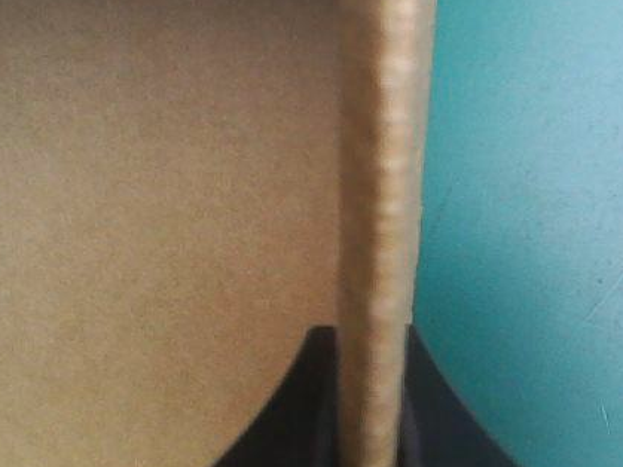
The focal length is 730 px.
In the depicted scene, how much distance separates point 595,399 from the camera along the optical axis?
31.8cm

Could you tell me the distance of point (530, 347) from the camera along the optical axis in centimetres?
33.1

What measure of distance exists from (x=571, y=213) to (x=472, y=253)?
50 millimetres

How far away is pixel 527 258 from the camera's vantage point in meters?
0.339

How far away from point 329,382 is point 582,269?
0.260m

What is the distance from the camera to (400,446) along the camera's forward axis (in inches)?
3.39

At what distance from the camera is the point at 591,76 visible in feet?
1.125

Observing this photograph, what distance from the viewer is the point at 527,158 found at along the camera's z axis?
347 millimetres

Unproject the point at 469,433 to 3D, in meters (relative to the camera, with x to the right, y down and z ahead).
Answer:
(0.019, 0.024, 0.088)

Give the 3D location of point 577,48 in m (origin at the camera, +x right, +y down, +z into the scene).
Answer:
(0.130, -0.090, 0.348)

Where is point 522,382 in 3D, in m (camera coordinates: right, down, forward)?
(0.095, 0.067, 0.330)

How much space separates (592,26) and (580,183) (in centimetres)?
8.0

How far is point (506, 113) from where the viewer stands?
35.4cm

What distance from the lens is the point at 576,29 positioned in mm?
349

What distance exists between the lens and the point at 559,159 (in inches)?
13.44
